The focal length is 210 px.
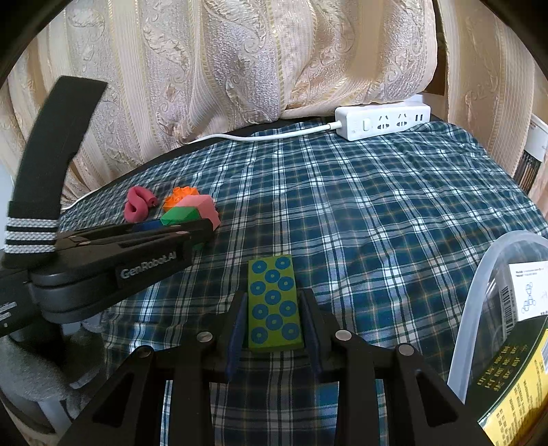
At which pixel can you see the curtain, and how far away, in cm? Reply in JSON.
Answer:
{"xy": [240, 62], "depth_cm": 20.2}

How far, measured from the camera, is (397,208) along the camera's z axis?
15.8 cm

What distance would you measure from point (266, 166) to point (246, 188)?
0.154ft

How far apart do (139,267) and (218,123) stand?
0.355 meters

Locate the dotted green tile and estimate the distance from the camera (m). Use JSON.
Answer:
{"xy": [275, 304], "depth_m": 0.113}

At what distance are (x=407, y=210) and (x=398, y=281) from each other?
0.070 meters

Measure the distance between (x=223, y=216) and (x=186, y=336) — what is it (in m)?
0.116

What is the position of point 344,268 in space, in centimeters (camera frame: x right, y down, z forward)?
(4.6, 1.8, 13.6)

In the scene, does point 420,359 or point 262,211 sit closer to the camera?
point 420,359

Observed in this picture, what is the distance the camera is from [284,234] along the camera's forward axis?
0.547ft

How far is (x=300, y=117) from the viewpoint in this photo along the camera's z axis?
0.296 metres

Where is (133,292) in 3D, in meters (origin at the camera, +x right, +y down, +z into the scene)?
(-0.056, 0.020, 0.068)

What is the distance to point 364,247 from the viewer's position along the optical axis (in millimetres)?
143

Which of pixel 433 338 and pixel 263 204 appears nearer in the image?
pixel 433 338

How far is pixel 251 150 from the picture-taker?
0.932ft

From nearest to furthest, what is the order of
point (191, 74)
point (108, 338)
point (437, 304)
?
point (437, 304)
point (108, 338)
point (191, 74)

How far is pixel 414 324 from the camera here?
0.099 metres

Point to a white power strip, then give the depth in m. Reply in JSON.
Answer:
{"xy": [384, 120], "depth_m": 0.235}

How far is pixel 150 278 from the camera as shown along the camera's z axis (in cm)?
7.6

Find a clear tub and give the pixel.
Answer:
(480, 285)

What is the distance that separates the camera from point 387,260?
0.131 metres
